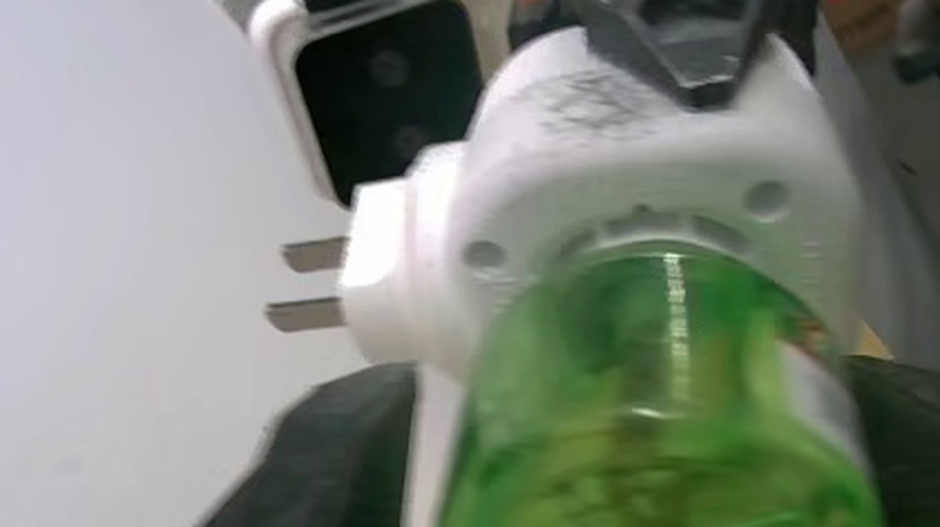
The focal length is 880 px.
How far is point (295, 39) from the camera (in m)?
0.173
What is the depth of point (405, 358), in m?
0.111
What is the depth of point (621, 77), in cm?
10.0
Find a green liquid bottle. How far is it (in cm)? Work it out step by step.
Pixel: (662, 519)
Edges: (454, 463), (862, 463)
Size in the image = 862 − 454 = 408 px
True size ≈ 3.6 cm
Depth = focal length × true size / size in the image = 880 × 3.6 / 408 = 7.8 cm
